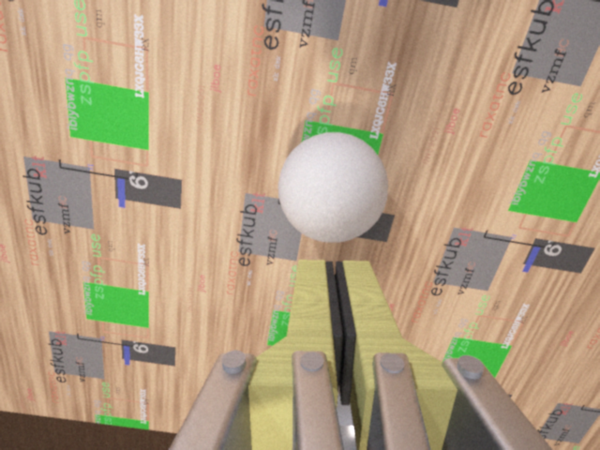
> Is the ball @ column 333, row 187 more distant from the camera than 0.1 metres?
Yep
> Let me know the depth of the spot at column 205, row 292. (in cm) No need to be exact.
33
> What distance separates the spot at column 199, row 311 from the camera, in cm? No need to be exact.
33
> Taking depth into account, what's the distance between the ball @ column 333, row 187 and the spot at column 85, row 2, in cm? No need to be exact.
20
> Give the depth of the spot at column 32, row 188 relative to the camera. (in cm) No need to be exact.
29
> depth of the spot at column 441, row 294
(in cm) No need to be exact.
32
